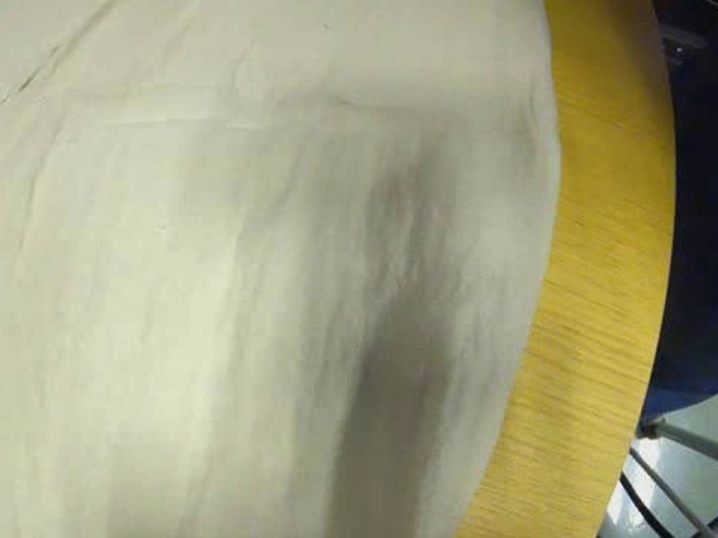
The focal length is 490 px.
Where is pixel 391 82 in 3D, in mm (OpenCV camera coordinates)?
(13, -88, 185)

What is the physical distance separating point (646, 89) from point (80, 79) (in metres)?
0.272

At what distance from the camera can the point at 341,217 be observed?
0.160 meters

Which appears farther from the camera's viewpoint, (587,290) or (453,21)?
(453,21)

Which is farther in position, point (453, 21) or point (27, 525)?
point (453, 21)

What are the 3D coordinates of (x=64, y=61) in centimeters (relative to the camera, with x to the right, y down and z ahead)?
(-15.0, -13.7, 20.0)

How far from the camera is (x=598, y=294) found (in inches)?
6.18

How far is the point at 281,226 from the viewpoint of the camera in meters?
0.159

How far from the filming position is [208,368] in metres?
0.143

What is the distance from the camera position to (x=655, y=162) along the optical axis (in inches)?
7.02

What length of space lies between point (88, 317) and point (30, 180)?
8.3 centimetres

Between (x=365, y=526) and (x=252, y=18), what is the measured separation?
0.249m

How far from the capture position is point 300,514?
4.97 inches

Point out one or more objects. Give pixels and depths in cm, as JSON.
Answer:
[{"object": "table", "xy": [602, 270], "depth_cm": 16.0}]

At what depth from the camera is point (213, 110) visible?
181 millimetres

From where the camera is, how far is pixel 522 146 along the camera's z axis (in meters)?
0.172

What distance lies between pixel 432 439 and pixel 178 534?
8.9cm
